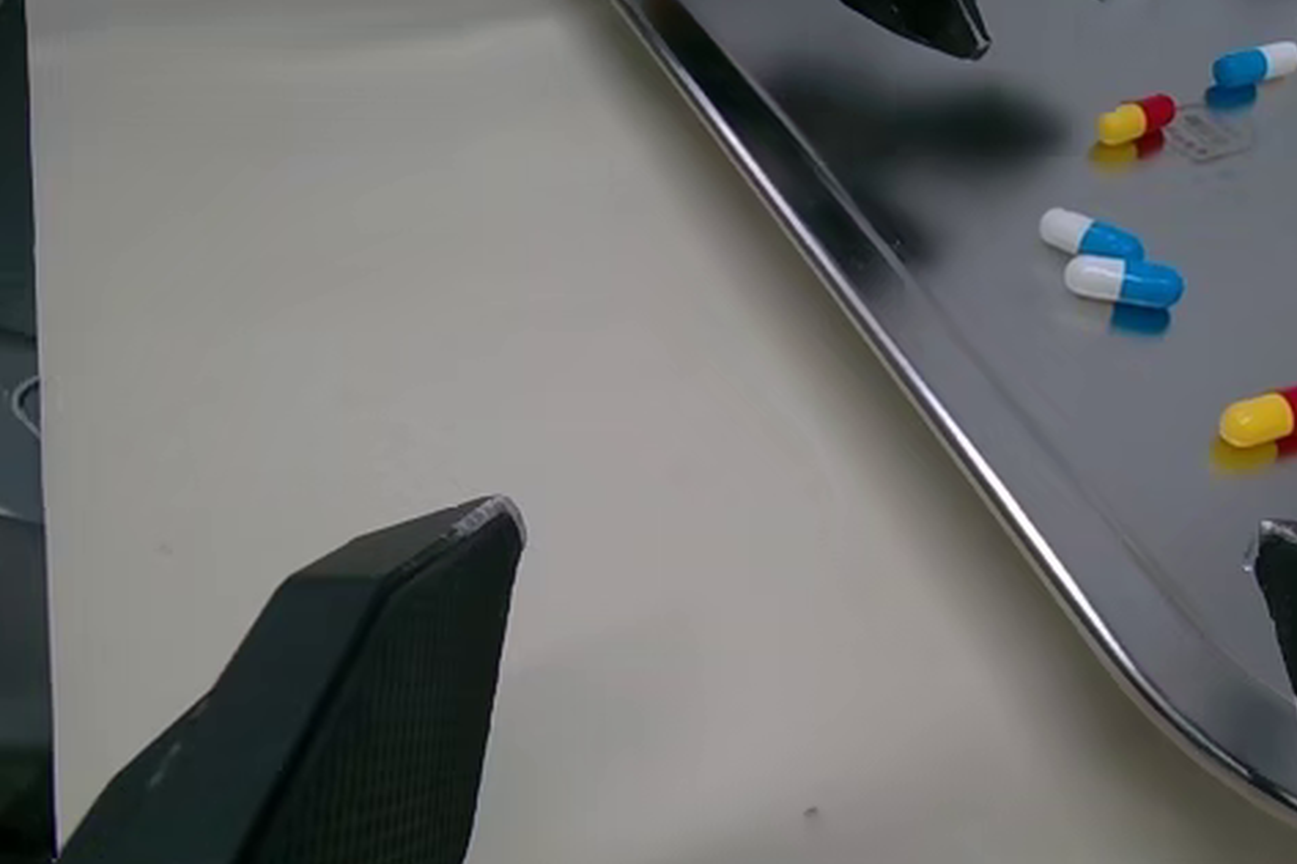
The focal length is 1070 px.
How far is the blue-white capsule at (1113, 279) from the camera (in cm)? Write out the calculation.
True size ~ 2.1 cm
Opposite edges: (1065, 271), (1181, 290)
Size in pixels = sqrt((1181 - 1065)**2 + (290 - 271)**2) = 118 px
Distance from the camera = focal length * true size / size in pixels = 1070 * 2.1 / 118 = 19.0 cm
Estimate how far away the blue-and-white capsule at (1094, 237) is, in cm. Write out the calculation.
True size ~ 2.1 cm
Opposite edges: (1040, 224), (1144, 250)
Size in pixels = sqrt((1144 - 1040)**2 + (250 - 224)**2) = 107 px
Distance from the camera = focal length * true size / size in pixels = 1070 * 2.1 / 107 = 21.0 cm
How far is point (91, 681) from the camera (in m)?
0.142
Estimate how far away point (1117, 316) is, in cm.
20.3
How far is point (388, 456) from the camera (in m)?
0.169
